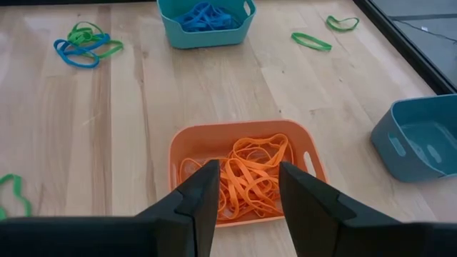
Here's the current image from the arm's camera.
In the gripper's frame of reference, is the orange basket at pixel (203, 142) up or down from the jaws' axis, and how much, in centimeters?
down: 5.1 centimeters
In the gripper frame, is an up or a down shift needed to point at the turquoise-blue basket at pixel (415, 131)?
down
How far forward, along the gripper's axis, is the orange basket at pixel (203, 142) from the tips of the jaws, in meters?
0.148 meters
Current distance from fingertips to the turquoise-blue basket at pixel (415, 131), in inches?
14.3 inches
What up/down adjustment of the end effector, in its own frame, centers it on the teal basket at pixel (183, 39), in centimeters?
up: 6.1 centimeters
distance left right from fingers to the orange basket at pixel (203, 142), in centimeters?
left: 4.0 centimeters
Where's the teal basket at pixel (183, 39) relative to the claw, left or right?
left
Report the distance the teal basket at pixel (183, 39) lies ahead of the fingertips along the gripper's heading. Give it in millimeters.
299 millimeters
